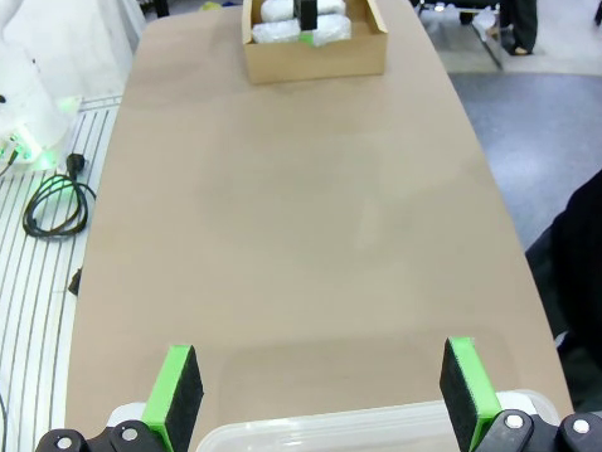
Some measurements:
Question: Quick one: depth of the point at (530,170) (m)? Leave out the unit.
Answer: 1.838

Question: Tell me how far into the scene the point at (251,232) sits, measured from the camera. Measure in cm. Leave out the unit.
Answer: 60.5

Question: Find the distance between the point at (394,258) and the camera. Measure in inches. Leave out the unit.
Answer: 22.5

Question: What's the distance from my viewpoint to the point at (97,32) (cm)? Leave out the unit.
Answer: 177.4

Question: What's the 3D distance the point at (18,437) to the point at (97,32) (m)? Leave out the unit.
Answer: 1.748

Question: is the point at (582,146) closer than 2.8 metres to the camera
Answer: yes

